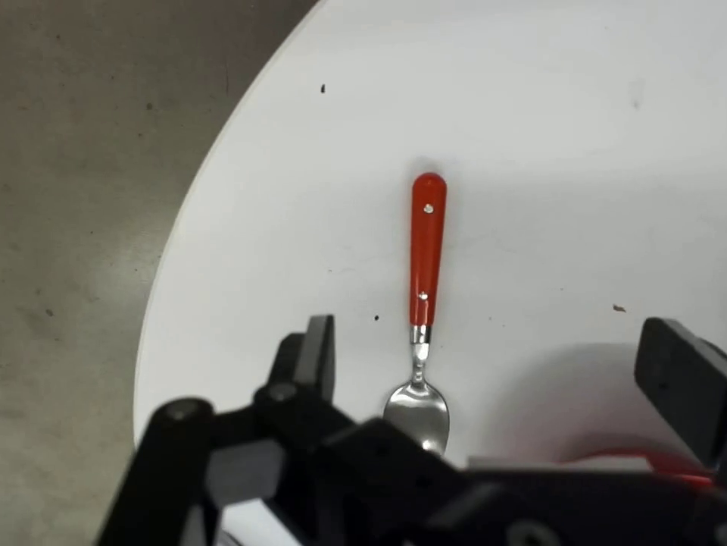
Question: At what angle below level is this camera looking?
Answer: 64 degrees.

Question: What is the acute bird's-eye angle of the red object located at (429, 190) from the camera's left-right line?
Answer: 88 degrees.

